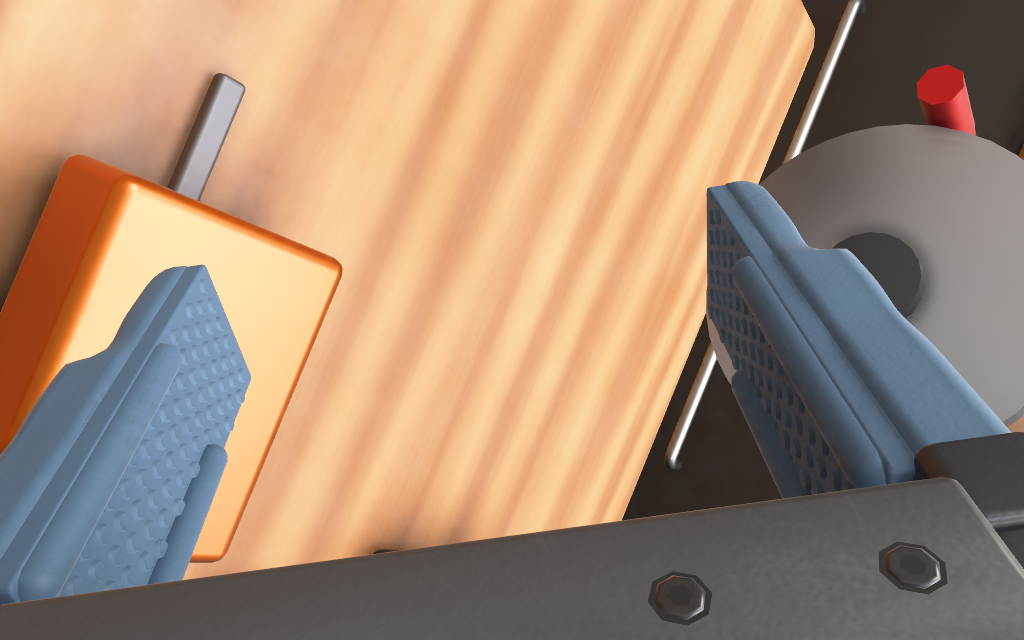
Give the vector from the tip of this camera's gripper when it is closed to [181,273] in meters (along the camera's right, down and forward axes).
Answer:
(-0.052, -0.002, -0.009)

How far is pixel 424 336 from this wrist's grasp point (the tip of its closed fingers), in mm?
218

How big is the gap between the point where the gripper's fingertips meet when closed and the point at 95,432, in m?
0.070

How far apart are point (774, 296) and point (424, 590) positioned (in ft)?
0.228

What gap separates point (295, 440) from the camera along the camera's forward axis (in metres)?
0.329

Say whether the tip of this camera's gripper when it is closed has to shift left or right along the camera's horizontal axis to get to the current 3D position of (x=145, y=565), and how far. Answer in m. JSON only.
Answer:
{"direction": "left", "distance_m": 0.043}

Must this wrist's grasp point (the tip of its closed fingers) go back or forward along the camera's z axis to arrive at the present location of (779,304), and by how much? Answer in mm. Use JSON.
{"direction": "back", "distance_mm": 44}

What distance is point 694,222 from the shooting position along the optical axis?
527mm

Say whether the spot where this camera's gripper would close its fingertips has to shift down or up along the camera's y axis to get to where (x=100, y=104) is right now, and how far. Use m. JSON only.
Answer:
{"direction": "up", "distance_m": 0.059}

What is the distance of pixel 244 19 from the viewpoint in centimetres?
26.1

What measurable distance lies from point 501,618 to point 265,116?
0.252m

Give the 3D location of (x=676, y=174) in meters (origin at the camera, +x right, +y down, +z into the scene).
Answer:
(0.104, -0.092, 0.492)

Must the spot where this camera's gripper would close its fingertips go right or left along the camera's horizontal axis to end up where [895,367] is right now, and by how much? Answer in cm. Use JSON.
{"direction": "right", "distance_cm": 5.5}

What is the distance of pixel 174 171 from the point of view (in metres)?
0.257

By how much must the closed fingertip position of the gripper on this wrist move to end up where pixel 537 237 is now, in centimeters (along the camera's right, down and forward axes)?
(2.3, -3.7, 25.5)

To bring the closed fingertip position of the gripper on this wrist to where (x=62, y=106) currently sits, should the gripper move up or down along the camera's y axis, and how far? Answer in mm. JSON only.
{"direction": "up", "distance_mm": 57}

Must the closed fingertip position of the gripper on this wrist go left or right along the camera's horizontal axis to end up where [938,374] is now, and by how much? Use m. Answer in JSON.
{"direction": "right", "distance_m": 0.059}

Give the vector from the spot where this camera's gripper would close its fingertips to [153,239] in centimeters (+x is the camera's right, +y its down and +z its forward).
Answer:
(-8.8, -1.5, 5.7)

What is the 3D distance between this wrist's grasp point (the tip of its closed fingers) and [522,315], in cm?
26.5

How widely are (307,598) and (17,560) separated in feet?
0.149
